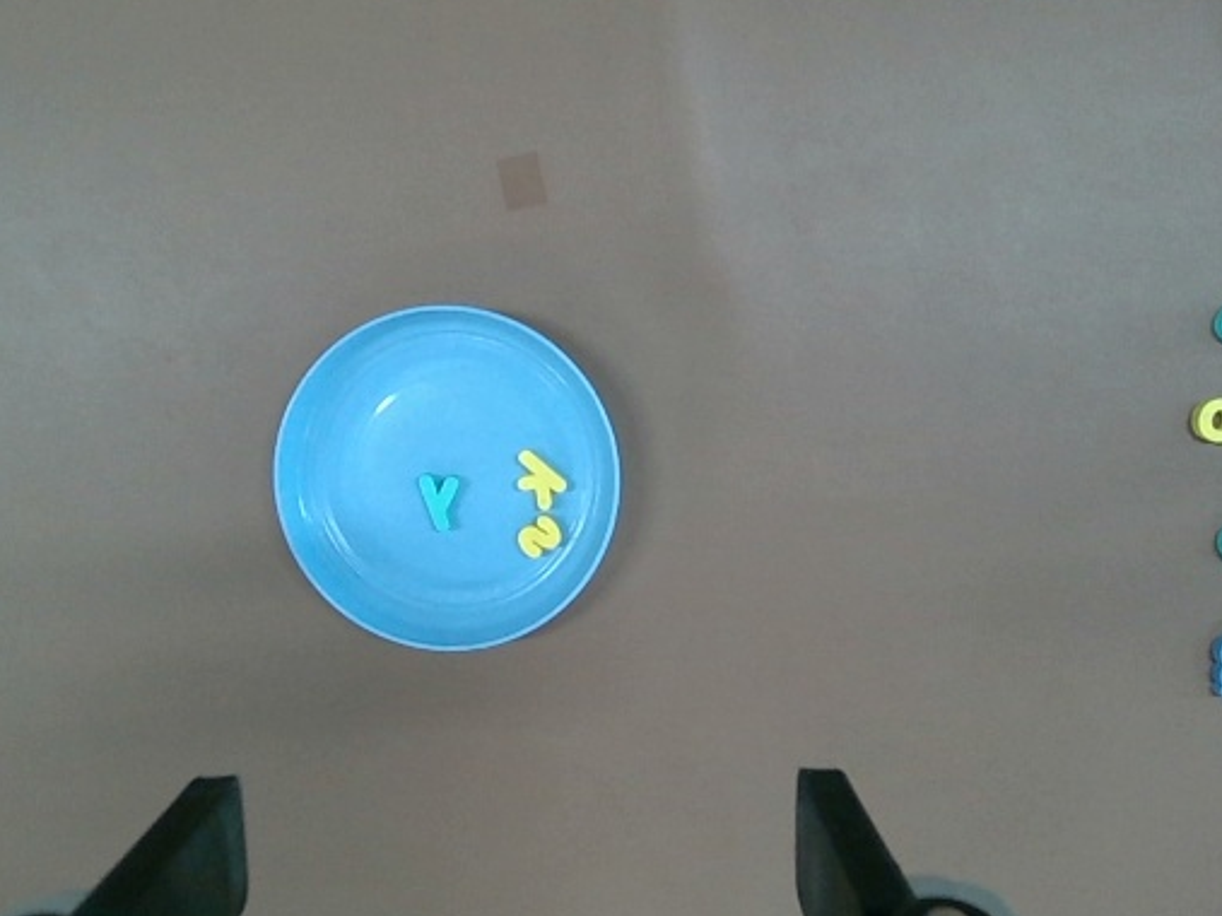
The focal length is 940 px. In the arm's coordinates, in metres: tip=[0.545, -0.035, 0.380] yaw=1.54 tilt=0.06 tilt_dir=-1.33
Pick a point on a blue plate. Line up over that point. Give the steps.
Blue plate: at (444, 439)
Going straight down, the gripper lands at: (605, 478)
Error right in the picture ≈ -0.095 m
Error up in the picture ≈ 0.022 m
Picture right, in the arm's axes = (cos(yaw), sin(yaw)) = (cos(1.54), sin(1.54)) = (0.031, 1.000)
Picture up, in the arm's axes = (-sin(yaw), cos(yaw)) = (-1.000, 0.031)
Move = error right × picture right + error up × picture up = -0.095 × (0.031, 1.000) + 0.022 × (-1.000, 0.031) = (-0.025, -0.094) m
Target = tip + move = (0.545, -0.035) + (-0.025, -0.094) = (0.520, -0.129) m
Distance to move = √((-0.025)² + (-0.094)²) = 0.097 m
Lined up before moving (within 0.02 m)? 0.097 ≥ 0.02, so no
